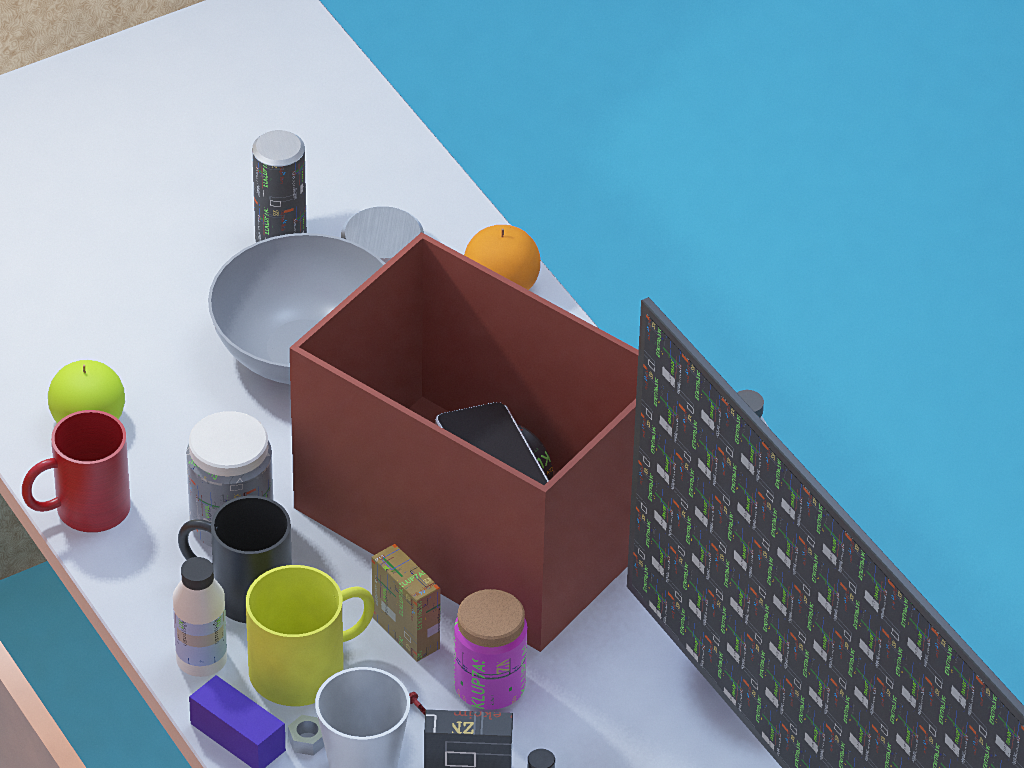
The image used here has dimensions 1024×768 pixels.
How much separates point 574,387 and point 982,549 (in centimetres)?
121.5

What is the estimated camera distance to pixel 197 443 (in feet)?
14.073

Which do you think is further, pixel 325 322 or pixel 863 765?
pixel 325 322

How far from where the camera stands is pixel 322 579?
4.209 metres

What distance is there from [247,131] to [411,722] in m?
0.832

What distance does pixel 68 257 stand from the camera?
4636mm

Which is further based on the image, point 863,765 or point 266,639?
point 266,639

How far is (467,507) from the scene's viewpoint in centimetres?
420.6

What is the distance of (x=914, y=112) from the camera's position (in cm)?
596.6

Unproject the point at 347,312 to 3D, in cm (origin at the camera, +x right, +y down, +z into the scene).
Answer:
(-15.6, -6.8, 428.9)

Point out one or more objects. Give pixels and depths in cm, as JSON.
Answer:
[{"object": "can", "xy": [279, 184], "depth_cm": 456.5}, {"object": "jar", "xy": [226, 464], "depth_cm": 427.1}]

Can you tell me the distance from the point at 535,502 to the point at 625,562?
233 mm

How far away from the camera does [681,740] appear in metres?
4.197

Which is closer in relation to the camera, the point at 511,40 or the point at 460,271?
the point at 460,271

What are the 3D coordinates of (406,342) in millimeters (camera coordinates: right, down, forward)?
(-103, -40, 4418)

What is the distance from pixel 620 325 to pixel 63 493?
1459 millimetres

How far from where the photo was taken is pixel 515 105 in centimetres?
596.3

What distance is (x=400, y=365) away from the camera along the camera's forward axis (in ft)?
14.534
